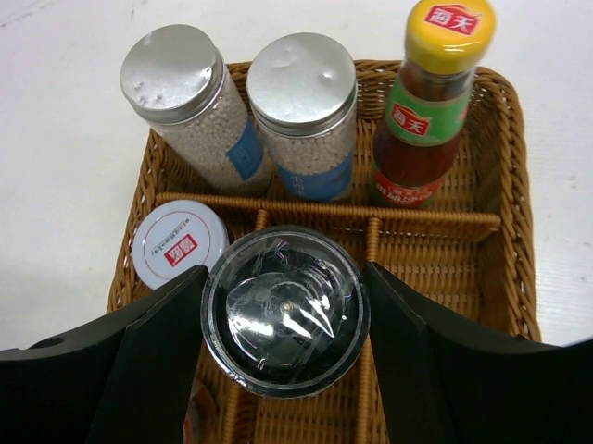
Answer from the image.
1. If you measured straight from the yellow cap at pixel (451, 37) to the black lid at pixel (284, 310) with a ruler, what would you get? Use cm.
11.9 cm
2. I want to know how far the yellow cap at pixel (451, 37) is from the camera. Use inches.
5.4 in
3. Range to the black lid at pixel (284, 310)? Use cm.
12.5 cm
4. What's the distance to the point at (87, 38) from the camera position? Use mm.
429 mm
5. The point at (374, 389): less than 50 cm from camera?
yes
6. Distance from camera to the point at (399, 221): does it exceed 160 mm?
yes
